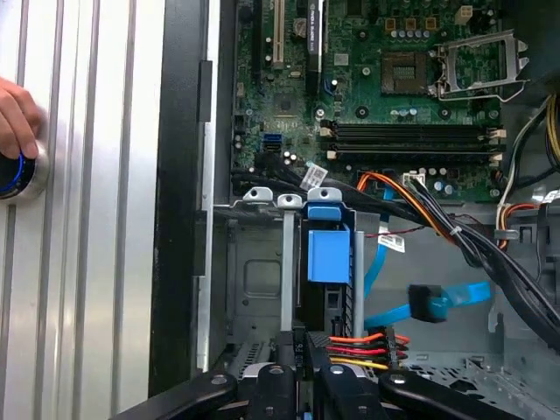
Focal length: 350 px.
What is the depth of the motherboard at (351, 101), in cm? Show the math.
Real size ≈ 24.2 cm
Endpoints: (234, 101), (500, 101)
Size in the image = 500 - 234 = 266 px
Distance from the camera = focal length · real size / size in the image = 350 · 24.2 / 266 = 31.8 cm
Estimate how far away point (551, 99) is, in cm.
29.7
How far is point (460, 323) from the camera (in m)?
0.32
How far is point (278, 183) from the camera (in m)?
0.27
